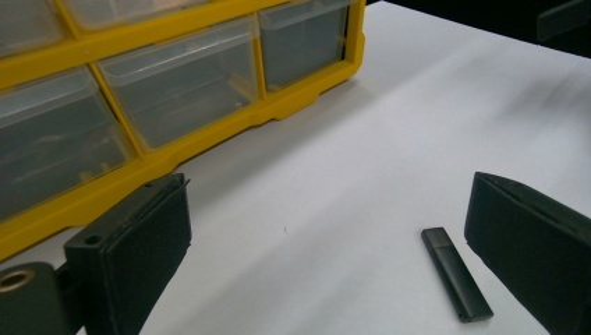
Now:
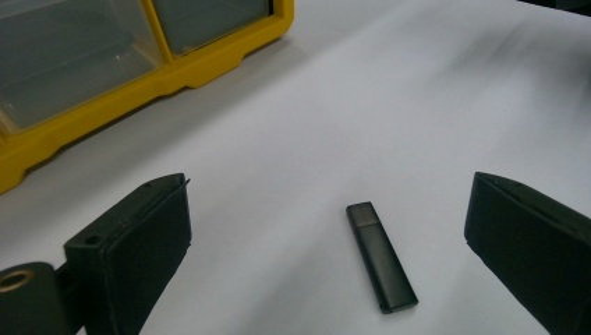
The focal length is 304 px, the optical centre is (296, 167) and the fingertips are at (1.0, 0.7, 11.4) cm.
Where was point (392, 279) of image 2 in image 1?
[468, 293]
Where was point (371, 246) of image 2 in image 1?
[447, 264]
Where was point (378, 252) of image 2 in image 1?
[454, 270]
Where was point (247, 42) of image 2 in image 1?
[324, 83]
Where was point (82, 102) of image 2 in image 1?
[196, 128]
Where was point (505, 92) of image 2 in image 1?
[558, 136]
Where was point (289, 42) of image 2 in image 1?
[355, 83]
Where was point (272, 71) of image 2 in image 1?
[343, 109]
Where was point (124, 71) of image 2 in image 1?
[226, 105]
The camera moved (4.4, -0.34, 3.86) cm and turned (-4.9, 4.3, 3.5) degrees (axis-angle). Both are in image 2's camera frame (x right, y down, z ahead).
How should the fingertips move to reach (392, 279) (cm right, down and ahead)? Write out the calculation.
In image 1: (468, 293)
Lens distortion: small
Corrected for the turn = (468, 293) rotated by (4.9, -4.3, -3.5) degrees = (441, 250)
Shift in x = 441 - 392 = 49 px
Pixels from centre = 441 - 296 = 145 px
Depth = (focal length · move right - pixels from centre · move ahead) / shift = (304 · 4.4 - 145 · 3.86) / 49 = (1337.6 - 559.7) / 49 = 777.9 / 49 = 15.9 cm
Right of the camera = (x - centre x) · depth / focal length = (392 - 296) · 15.9 / 304 = 5.0 cm
Down from the camera = (y - centre y) · depth / focal length = (279 - 167) · 15.9 / 304 = 5.9 cm
From the fingertips = (right, down, depth) - fingertips = (5.0, 5.9, 15.9) - (1.0, 0.7, 11.4) = (4.0, 5.2, 4.5) cm
Between the fingers? no
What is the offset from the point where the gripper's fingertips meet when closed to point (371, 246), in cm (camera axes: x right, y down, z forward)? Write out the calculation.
In image 1: (447, 264)
Lens distortion: small
Corrected for the turn = (447, 264) rotated by (4.9, -4.3, -3.5) degrees = (421, 225)
Shift in x = 421 - 371 = 50 px
Pixels from centre = 421 - 296 = 125 px
Depth = (focal length · move right - pixels from centre · move ahead) / shift = (304 · 4.4 - 125 · 3.86) / 50 = (1337.6 - 482.5) / 50 = 855.1 / 50 = 17.1 cm
Right of the camera = (x - centre x) · depth / focal length = (371 - 296) · 17.1 / 304 = 4.2 cm
Down from the camera = (y - centre y) · depth / focal length = (246 - 167) · 17.1 / 304 = 4.4 cm
From the fingertips = (right, down, depth) - fingertips = (4.2, 4.4, 17.1) - (1.0, 0.7, 11.4) = (3.2, 3.7, 5.7) cm
Between the fingers? no
